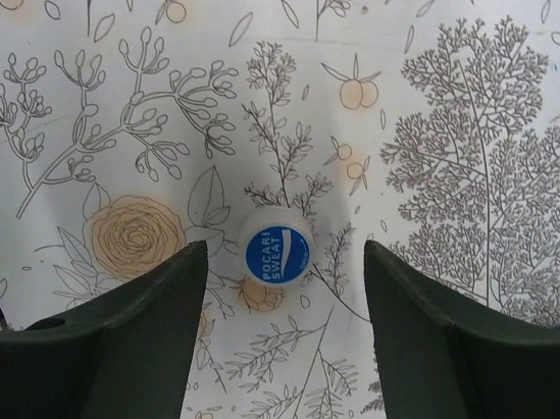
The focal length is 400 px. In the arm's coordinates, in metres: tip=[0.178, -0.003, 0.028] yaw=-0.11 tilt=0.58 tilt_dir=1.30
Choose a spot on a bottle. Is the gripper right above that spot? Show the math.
Bottle: at (274, 242)
Going straight down, the gripper lands at: (283, 242)
Gap right in the picture ~ -0.003 m
Gap up in the picture ~ 0.000 m
Picture right, in the arm's axes = (cos(yaw), sin(yaw)) = (cos(-0.11), sin(-0.11)) = (0.994, -0.110)
Picture up, in the arm's axes = (-sin(yaw), cos(yaw)) = (0.110, 0.994)
Move = gap right * picture right + gap up * picture up = -0.003 * (0.994, -0.110) + 0.000 * (0.110, 0.994) = (-0.003, 0.000) m
New position = tip + move = (0.178, -0.003) + (-0.003, 0.000) = (0.175, -0.003) m
Distance to move = sqrt((-0.003)**2 + 0.000**2) = 0.003 m
Lined up (within 0.02 m)? 0.003 < 0.02, so yes
